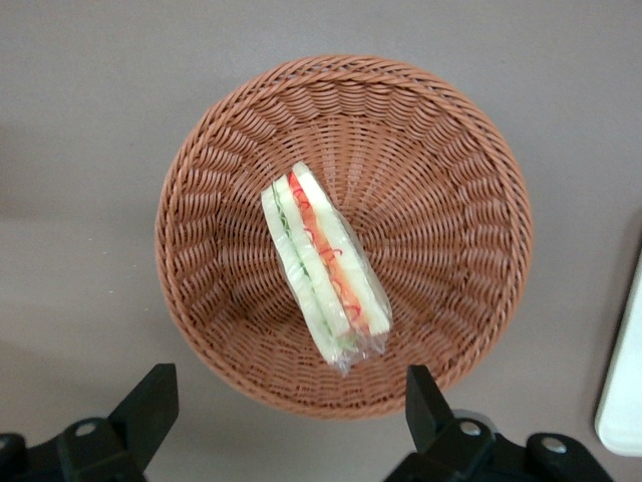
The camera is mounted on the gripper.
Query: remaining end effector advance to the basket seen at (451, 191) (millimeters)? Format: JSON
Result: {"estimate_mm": 183}
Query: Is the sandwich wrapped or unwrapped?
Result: The sandwich is wrapped in clear plastic.
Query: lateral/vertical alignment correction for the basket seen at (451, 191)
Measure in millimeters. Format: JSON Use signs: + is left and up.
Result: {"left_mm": -123, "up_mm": 70}
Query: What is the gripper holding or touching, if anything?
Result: Nothing
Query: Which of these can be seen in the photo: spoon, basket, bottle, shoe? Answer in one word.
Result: Basket
